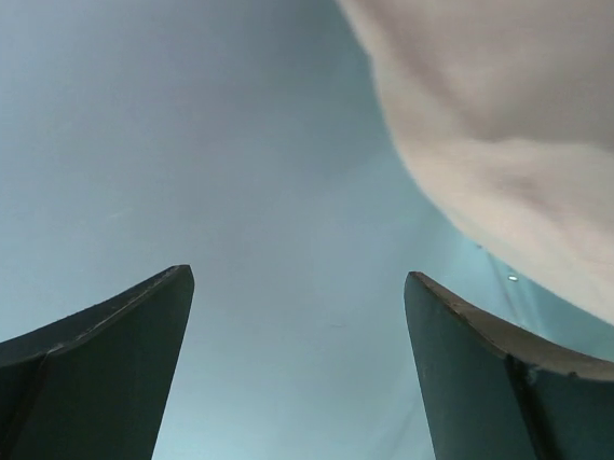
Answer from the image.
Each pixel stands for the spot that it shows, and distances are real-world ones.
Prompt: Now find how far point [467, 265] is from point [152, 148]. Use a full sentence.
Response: distance from point [152, 148] to point [467, 265] is roughly 32.0 cm

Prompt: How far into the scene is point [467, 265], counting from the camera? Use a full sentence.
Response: The z-distance from the camera to point [467, 265] is 41.1 cm.

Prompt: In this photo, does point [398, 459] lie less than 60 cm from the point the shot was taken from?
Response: yes

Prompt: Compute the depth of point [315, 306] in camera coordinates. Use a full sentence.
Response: Point [315, 306] is at a depth of 29.9 cm.

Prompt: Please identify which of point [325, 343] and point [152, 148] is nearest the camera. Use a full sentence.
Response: Between point [152, 148] and point [325, 343], the nearer to the camera turns out to be point [152, 148].

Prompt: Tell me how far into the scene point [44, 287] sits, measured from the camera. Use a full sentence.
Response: From the viewpoint of this photo, point [44, 287] is 19.1 cm away.

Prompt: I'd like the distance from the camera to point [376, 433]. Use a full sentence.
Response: The depth of point [376, 433] is 38.6 cm.

